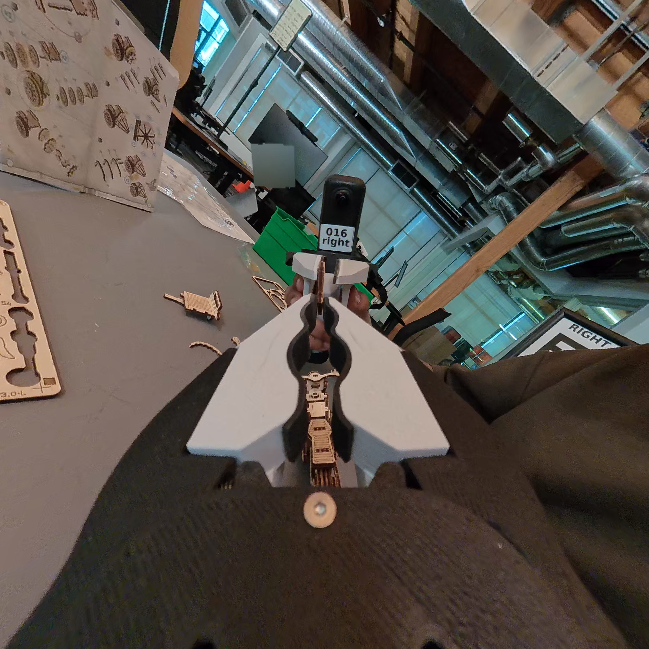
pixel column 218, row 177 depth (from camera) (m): 2.900
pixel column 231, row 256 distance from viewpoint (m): 0.458
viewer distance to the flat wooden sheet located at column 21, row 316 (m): 0.147
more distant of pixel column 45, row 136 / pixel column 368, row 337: pixel column 45, row 136
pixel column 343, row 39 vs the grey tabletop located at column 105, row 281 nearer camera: grey tabletop located at column 105, row 281
